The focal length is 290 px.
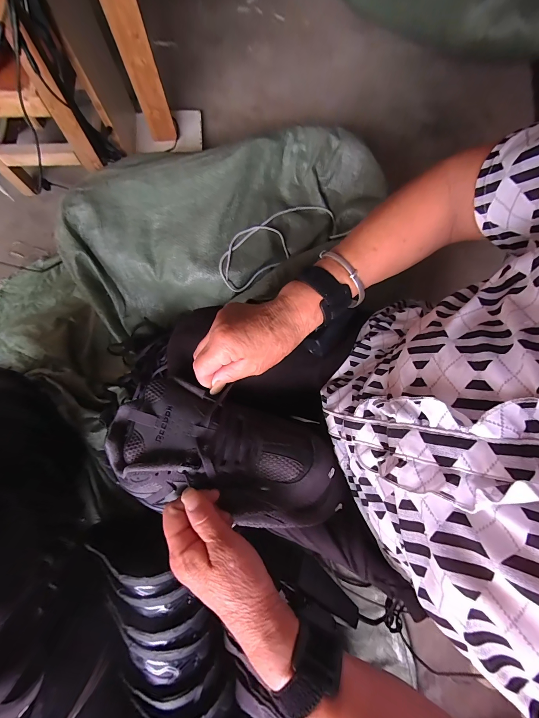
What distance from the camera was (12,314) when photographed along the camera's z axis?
0.751 metres

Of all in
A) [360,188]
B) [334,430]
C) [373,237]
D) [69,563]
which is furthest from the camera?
[360,188]

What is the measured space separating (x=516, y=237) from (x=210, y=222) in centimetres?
56.0

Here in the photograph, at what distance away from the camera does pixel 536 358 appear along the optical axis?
15.4cm

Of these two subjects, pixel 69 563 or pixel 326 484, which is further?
pixel 69 563

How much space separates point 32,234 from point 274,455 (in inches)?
37.85

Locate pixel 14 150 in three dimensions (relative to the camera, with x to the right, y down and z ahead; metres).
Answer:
(-0.641, -0.523, 0.724)

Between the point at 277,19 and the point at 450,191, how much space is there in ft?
4.655

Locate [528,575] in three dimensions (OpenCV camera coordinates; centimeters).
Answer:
(12.0, 10.1, 13.4)

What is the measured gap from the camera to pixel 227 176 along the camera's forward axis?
0.646 meters

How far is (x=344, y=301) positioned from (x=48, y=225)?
937mm

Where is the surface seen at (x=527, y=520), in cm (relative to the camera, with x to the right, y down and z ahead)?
(12.4, 7.8, 13.9)

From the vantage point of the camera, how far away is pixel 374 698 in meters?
0.200

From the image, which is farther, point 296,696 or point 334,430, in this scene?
point 334,430

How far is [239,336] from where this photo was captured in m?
0.260

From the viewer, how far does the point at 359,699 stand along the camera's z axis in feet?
0.648

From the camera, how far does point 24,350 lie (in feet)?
2.403

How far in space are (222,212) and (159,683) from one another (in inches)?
35.45

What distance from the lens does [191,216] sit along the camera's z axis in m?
0.643

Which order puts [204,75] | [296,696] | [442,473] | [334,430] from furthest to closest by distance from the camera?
[204,75]
[334,430]
[296,696]
[442,473]

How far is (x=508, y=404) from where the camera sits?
0.515 ft

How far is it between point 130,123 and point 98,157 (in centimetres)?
27.1

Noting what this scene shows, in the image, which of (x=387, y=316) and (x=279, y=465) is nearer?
(x=279, y=465)
